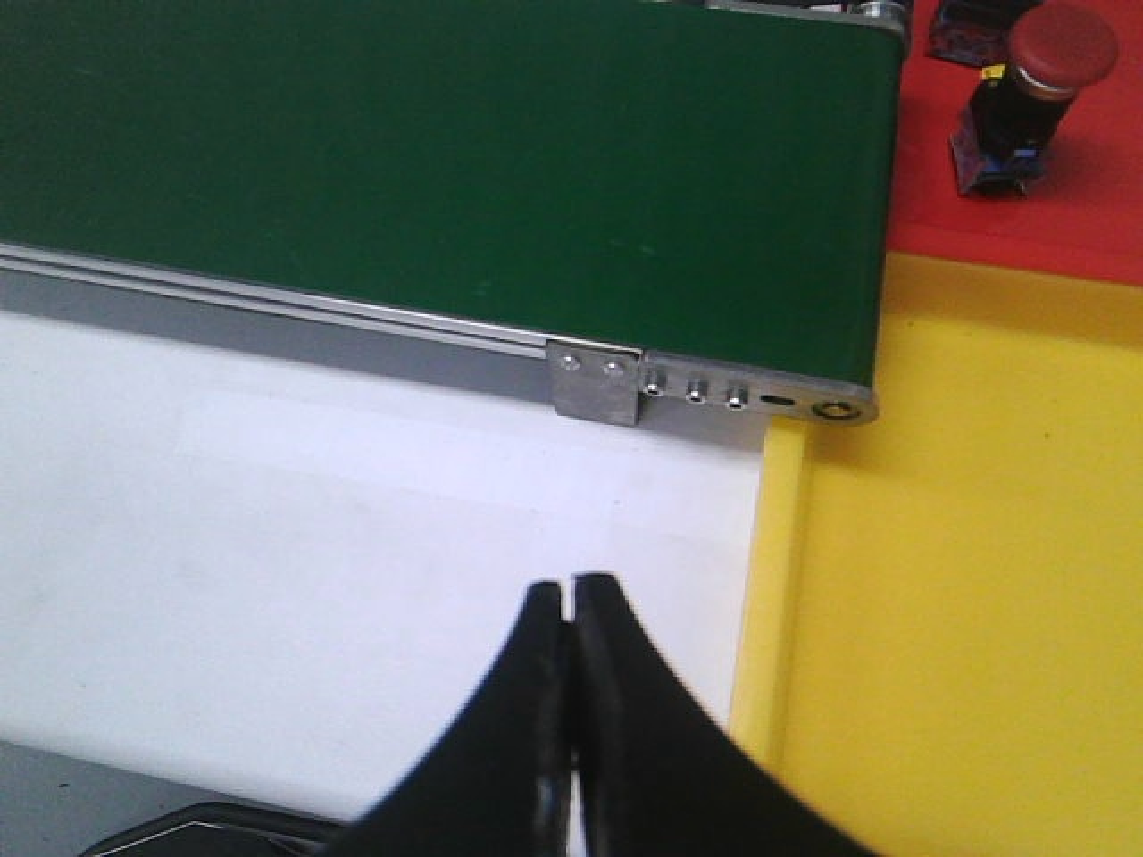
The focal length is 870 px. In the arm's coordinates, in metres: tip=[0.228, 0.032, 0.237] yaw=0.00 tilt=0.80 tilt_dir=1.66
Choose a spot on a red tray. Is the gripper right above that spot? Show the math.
Red tray: at (1099, 206)
Where the gripper would land: (646, 751)
Offset right in the picture ≈ 0.207 m
Offset up in the picture ≈ 0.208 m
Picture right, in the arm's axes = (cos(yaw), sin(yaw)) = (cos(0.00), sin(0.00)) = (1.000, 0.000)
Picture up, in the arm's axes = (-sin(yaw), cos(yaw)) = (0.000, 1.000)
Move = offset right × picture right + offset up × picture up = 0.207 × (1.000, 0.000) + 0.208 × (0.000, 1.000) = (0.207, 0.208) m
Target = tip + move = (0.228, 0.032) + (0.207, 0.208) = (0.435, 0.240) m
Length of the move = √(0.207² + 0.208²) = 0.293 m
Lined up (within 0.02 m)? 0.293 ≥ 0.02, so no
